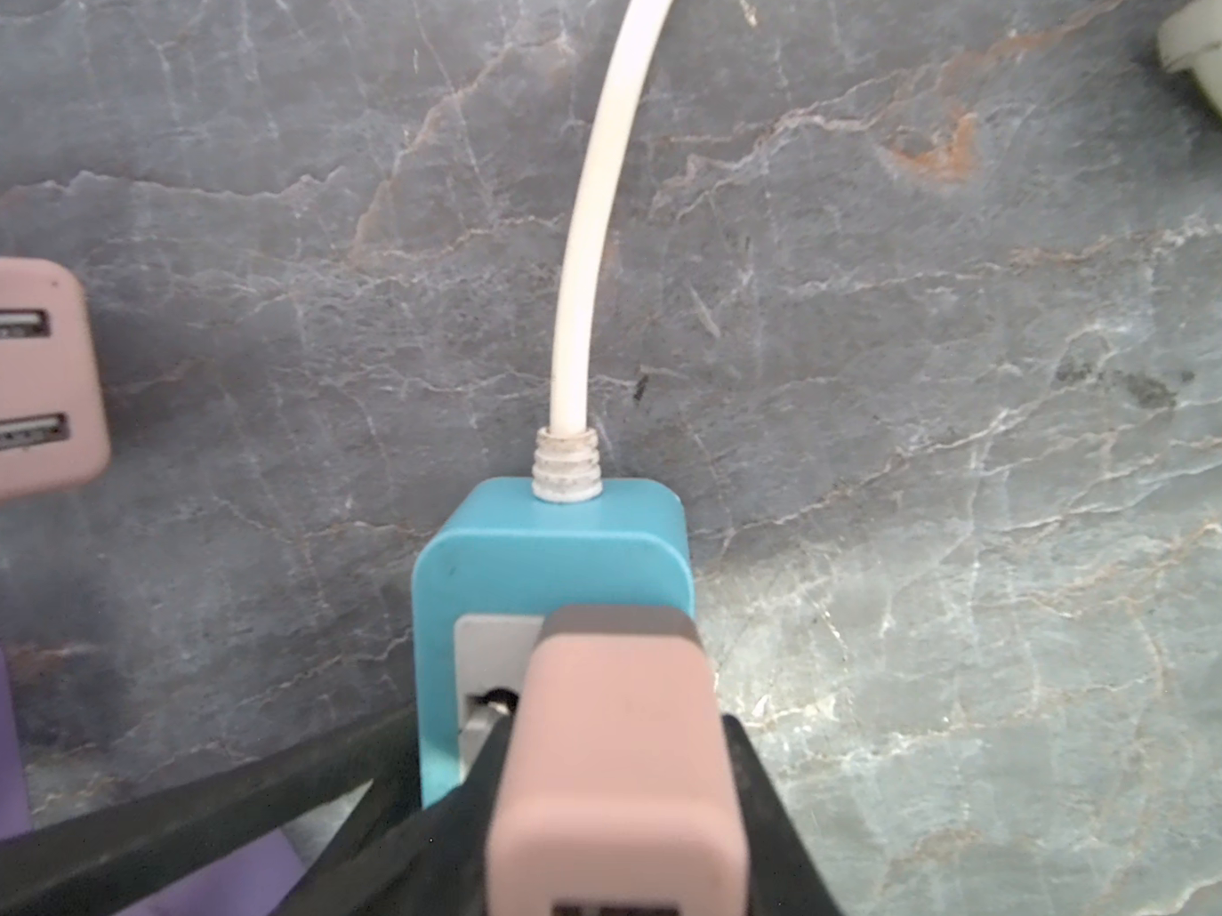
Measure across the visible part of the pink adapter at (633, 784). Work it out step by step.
True size ≈ 2.4 cm
Edges: (500, 784), (734, 784)
Size in the image = 734 - 500 = 234 px
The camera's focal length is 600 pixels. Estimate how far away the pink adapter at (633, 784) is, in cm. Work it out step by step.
Depth = focal length × true size / size in the image = 600 × 2.4 / 234 = 6.2 cm
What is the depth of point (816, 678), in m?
0.139
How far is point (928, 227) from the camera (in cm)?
12.6
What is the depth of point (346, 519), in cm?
13.8
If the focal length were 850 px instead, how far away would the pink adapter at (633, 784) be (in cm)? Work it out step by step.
Depth = focal length × true size / size in the image = 850 × 2.4 / 234 = 8.7 cm
